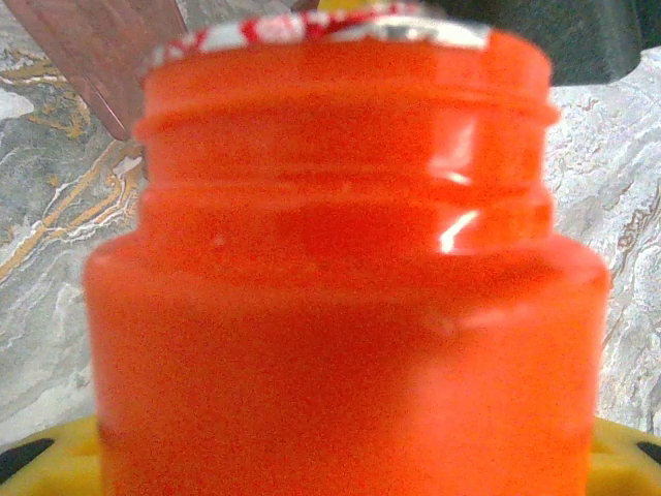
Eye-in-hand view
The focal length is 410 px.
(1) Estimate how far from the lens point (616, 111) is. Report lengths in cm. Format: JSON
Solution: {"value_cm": 20.5}
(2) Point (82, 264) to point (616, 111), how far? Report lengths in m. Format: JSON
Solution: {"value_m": 0.244}
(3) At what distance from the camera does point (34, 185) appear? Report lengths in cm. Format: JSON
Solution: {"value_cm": 10.6}
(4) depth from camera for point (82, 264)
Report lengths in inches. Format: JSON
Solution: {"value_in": 4.3}
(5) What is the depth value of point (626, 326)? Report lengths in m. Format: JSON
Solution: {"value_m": 0.197}
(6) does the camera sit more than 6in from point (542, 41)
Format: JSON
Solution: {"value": false}
